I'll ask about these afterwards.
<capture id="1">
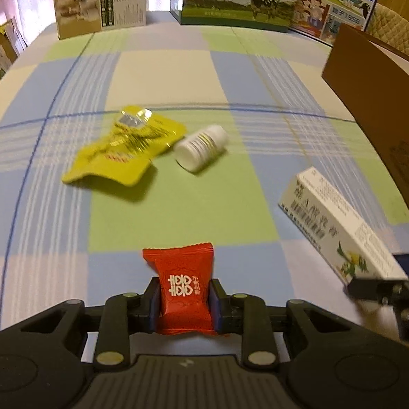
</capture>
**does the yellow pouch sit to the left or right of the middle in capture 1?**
left

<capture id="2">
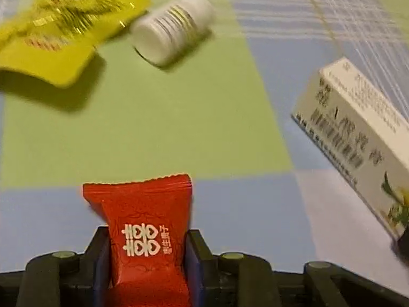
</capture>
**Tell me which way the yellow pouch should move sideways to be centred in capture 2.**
right

